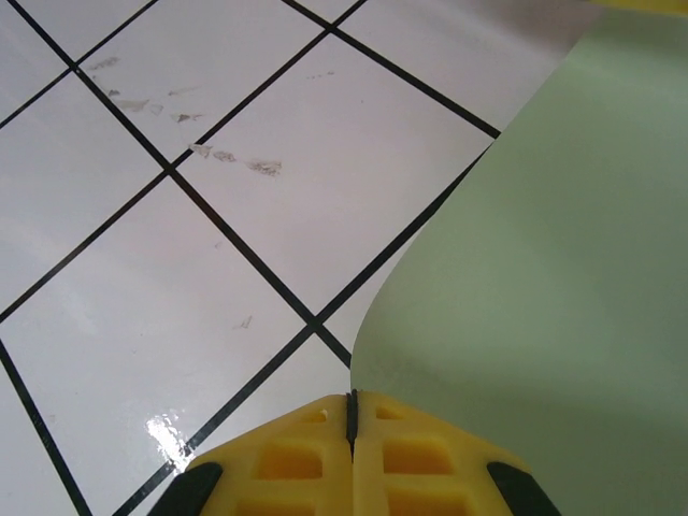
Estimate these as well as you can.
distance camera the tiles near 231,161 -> 18.3 cm
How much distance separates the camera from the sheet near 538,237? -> 14.1 cm
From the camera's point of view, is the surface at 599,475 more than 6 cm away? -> yes
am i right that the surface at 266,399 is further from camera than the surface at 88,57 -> no
